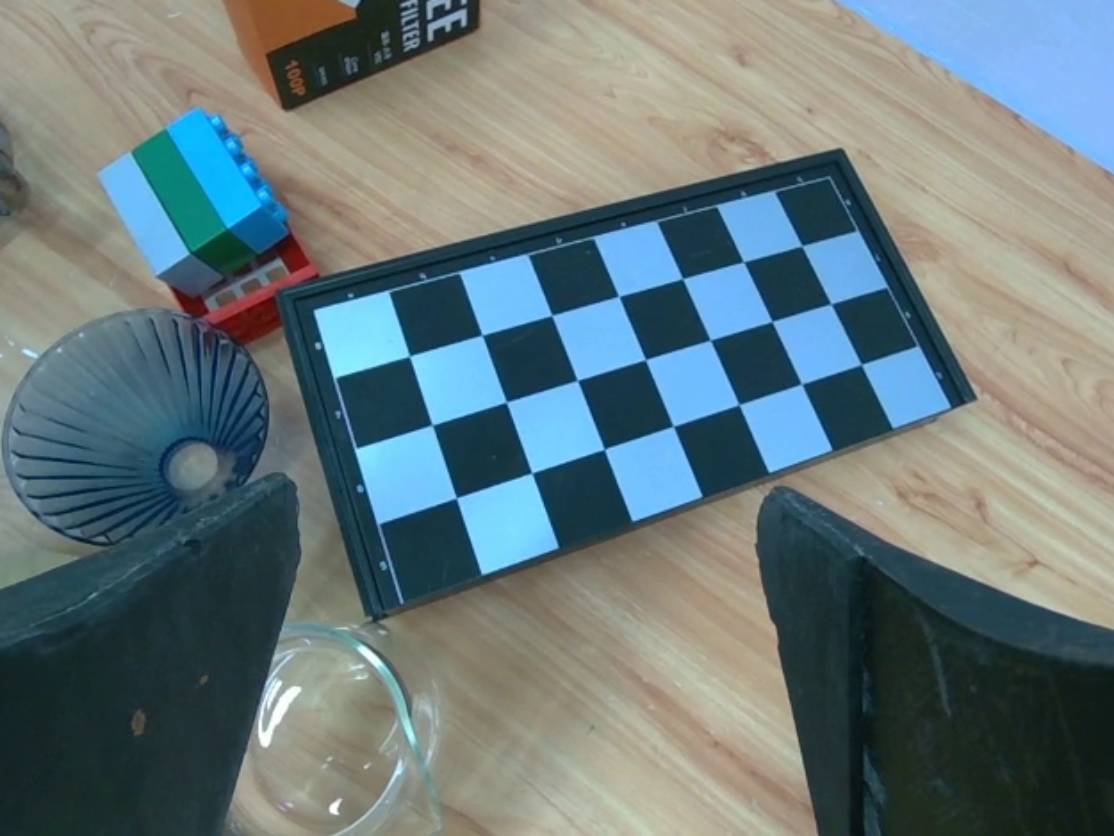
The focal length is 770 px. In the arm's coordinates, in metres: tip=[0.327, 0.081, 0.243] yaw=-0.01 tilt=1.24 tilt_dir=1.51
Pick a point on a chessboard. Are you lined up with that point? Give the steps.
Chessboard: pixel (578, 371)
Spot straight below the gripper: (473, 612)
Error right in the image: about 0.043 m
Error up in the image: about 0.107 m
Image right, in the arm's axes = (cos(yaw), sin(yaw)) = (cos(-0.01), sin(-0.01)) = (1.000, -0.010)
Image up, in the arm's axes = (-sin(yaw), cos(yaw)) = (0.010, 1.000)
Move = error right * image right + error up * image up = 0.043 * (1.000, -0.010) + 0.107 * (0.010, 1.000) = (0.044, 0.107) m
New position = tip + move = (0.327, 0.081) + (0.044, 0.107) = (0.371, 0.188) m
Distance to move = sqrt(0.044^2 + 0.107^2) = 0.116 m
Lined up (within 0.02 m)? 0.116 >= 0.02, so no
